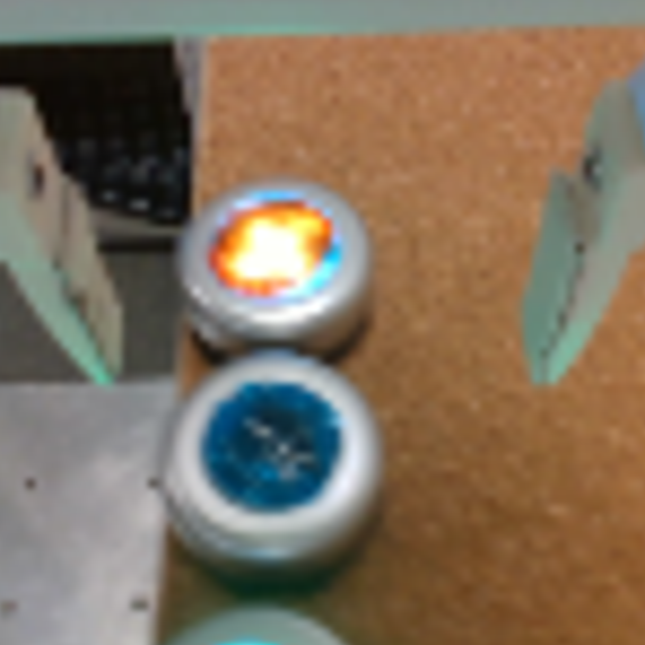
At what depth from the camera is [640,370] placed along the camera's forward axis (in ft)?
1.07

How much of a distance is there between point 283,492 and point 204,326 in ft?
0.24

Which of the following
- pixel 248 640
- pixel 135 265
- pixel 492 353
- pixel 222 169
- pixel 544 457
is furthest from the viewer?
pixel 135 265

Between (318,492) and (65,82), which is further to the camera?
(65,82)

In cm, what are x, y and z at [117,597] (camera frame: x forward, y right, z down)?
(73.1, -16.1, 21.7)

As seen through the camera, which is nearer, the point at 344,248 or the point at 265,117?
the point at 344,248

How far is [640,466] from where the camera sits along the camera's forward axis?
0.31 m

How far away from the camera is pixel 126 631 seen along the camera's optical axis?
2.351 feet

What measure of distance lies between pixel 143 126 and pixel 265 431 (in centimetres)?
179.5

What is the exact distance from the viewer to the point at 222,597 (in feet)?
0.94

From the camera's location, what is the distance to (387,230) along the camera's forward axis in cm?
36.1

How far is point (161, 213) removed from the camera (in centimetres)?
184.8

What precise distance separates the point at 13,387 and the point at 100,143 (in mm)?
1206

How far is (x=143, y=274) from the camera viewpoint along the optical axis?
190.4cm

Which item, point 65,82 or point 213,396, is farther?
point 65,82

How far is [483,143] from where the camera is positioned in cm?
38.3

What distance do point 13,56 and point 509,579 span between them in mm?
1923

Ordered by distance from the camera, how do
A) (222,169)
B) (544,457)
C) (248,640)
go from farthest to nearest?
1. (222,169)
2. (544,457)
3. (248,640)

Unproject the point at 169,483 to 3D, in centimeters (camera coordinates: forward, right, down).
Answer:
(26.9, -4.4, 4.7)

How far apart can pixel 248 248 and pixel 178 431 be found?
7.0 centimetres

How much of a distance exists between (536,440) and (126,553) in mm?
515

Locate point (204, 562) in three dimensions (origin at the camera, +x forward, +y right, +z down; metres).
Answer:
(0.277, -0.035, 0.072)

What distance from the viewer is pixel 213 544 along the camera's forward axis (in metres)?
0.27
